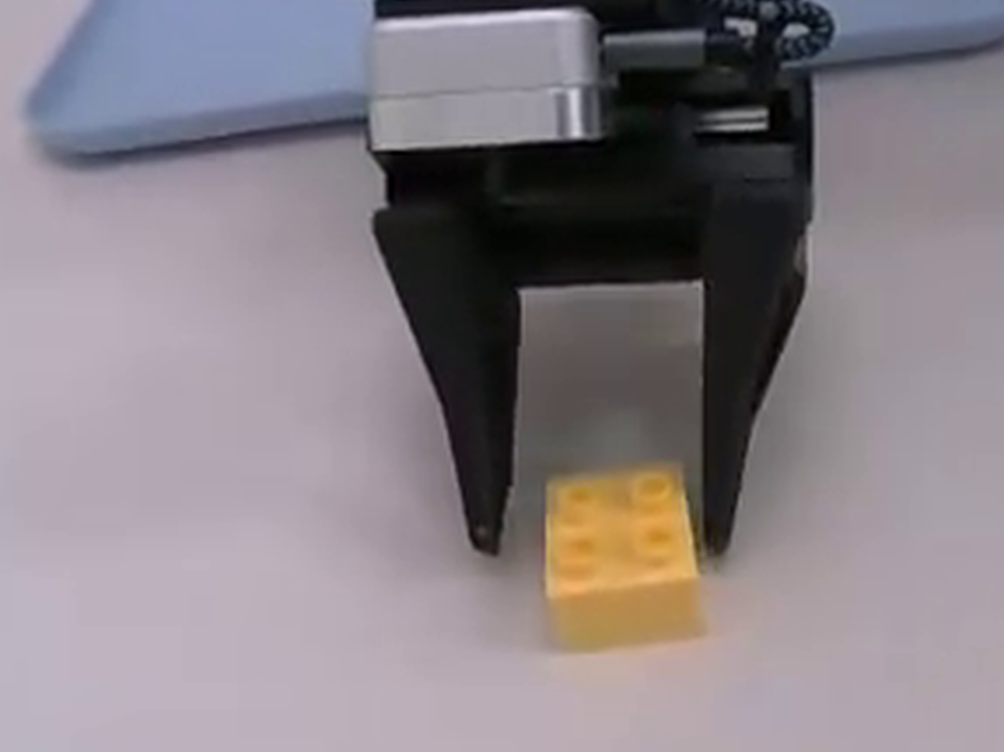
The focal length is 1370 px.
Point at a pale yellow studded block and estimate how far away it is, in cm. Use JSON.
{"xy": [617, 529], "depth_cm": 30.0}
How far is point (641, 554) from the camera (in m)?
0.292
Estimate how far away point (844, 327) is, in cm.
37.7
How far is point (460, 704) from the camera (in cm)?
29.0
